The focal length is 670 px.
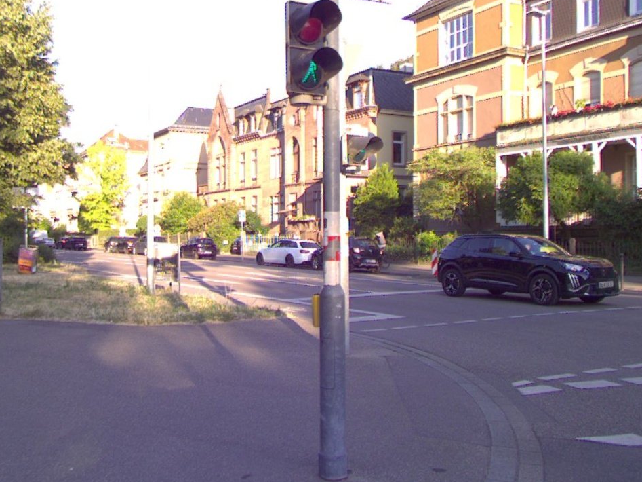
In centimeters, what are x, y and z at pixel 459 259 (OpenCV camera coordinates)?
(336, 45, 1774)

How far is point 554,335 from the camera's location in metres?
10.7

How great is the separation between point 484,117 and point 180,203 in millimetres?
33354

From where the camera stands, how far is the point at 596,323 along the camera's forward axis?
12083 mm

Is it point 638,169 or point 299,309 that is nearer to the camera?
point 299,309

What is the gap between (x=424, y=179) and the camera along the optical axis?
35.9m

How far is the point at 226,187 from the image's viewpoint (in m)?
65.2

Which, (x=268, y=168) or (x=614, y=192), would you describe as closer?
(x=614, y=192)

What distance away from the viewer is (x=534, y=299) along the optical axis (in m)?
16.2

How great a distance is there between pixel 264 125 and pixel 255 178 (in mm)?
4766

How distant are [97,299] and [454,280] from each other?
9.15 metres

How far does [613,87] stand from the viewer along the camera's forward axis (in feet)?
111

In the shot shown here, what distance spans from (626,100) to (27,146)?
24621 millimetres

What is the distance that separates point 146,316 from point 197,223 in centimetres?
4824

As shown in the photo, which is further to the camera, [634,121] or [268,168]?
[268,168]

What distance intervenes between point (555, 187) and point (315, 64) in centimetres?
2647

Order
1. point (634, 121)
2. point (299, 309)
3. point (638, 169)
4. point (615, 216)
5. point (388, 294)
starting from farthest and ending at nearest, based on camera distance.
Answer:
1. point (638, 169)
2. point (634, 121)
3. point (615, 216)
4. point (388, 294)
5. point (299, 309)

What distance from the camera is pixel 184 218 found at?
62.6m

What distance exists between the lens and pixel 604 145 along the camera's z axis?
32.2 metres

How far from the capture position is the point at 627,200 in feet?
91.3

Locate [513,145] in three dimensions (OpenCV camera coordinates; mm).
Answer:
(9428, -4627, 35910)

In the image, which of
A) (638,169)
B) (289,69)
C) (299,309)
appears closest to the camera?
(289,69)

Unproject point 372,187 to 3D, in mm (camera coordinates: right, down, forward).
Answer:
(3151, -3356, 44441)
